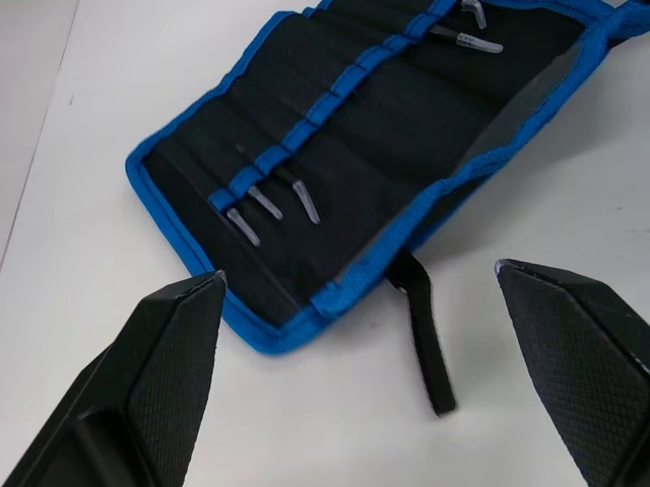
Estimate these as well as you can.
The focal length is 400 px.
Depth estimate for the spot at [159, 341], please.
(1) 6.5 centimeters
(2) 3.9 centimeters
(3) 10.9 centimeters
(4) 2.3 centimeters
(1) 6.5 centimeters
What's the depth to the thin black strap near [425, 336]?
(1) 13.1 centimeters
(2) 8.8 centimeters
(1) 13.1 centimeters
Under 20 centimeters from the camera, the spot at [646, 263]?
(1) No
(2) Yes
(2) Yes
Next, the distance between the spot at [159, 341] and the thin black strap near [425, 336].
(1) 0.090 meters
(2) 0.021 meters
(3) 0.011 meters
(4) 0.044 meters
(1) 0.090 meters
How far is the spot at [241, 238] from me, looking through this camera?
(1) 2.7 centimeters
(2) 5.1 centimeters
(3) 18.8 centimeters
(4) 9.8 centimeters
(3) 18.8 centimeters
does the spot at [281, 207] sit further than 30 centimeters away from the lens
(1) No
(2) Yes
(1) No
